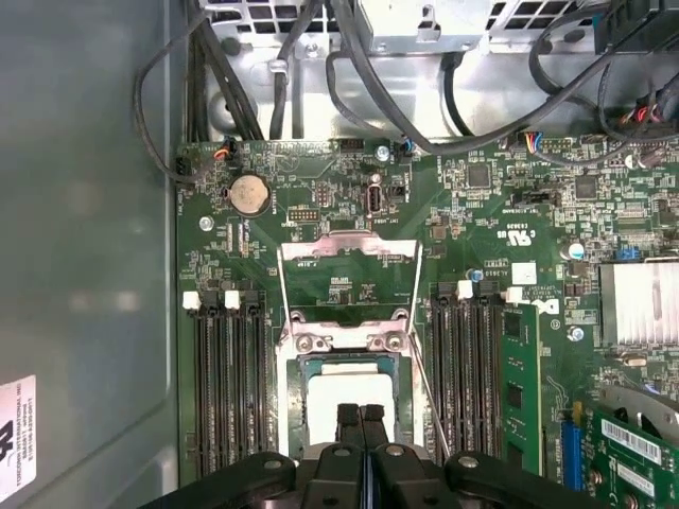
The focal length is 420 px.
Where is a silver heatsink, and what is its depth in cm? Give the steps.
Pixel: (640, 296)
Endpoints: (639, 263), (639, 344)
Size in pixels = 344 - 263 = 81 px
True size ~ 4.2 cm
Depth = focal length * true size / size in pixels = 420 * 4.2 / 81 = 21.8 cm
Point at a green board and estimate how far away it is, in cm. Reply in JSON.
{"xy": [465, 209], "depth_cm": 22.5}
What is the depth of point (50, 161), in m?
0.126
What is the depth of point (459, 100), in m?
0.241
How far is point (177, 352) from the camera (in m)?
0.220
